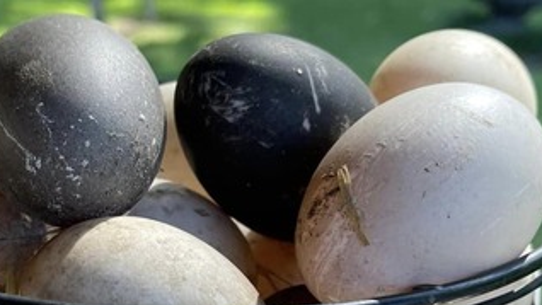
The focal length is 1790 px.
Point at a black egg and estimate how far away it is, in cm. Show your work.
Location: (67, 118)
Opposite edges: (24, 23), (108, 215)
Size in the image = sqrt((108 - 24)^2 + (215 - 23)^2) = 210 px
Real size: about 5.2 cm
Distance from the camera = focal length * real size / size in the image = 1790 * 5.2 / 210 = 44.3 cm
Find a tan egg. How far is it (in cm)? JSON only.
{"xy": [149, 288], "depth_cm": 41.5}
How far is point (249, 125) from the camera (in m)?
0.466
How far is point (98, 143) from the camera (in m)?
0.435
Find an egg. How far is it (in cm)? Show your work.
Location: (423, 193)
Opposite edges: (300, 264), (539, 128)
Size in the image = sqrt((539 - 300)^2 + (264 - 128)^2) = 275 px
Real size: about 6.6 cm
Distance from the camera = focal length * real size / size in the image = 1790 * 6.6 / 275 = 43.0 cm
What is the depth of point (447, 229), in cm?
42.6
